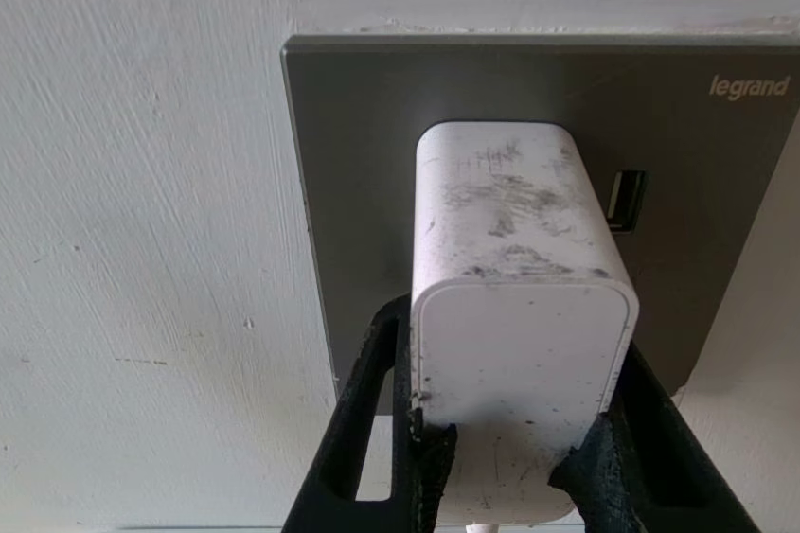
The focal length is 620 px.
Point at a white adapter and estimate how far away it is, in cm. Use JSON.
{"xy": [522, 292], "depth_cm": 8.1}
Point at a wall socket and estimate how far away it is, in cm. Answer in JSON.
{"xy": [673, 105], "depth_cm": 10.4}
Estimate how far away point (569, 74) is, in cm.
10.0
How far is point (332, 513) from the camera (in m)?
0.077
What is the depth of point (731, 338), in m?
0.149
